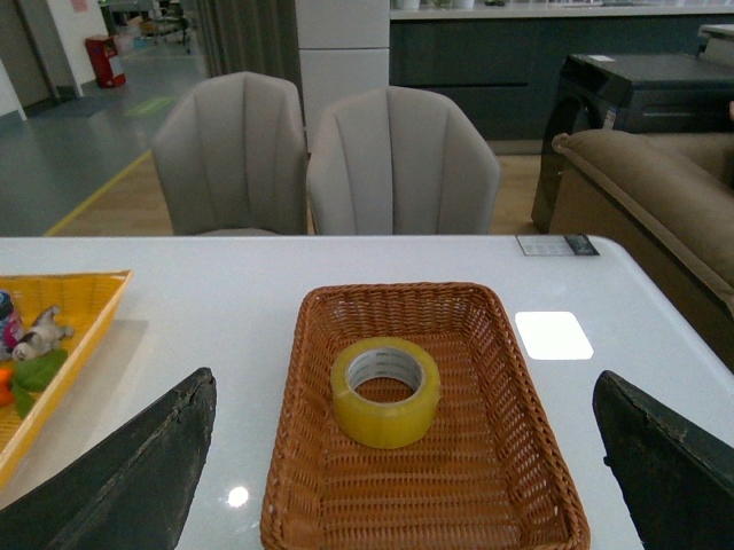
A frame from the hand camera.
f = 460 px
Operator: Locate any basket with one point.
Robot: (301, 435)
Operator: Give me the direct distance from pixel (496, 339) to pixel (451, 167). I need it in centimetres.
Robot: 67.3
Operator: Can you measure pixel (299, 519) to pixel (444, 512) in centimetres?
Robot: 12.7
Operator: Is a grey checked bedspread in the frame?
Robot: No
Operator: Locate the tape and estimate the distance from the camera (centimetres).
Robot: (387, 391), 51.8 cm
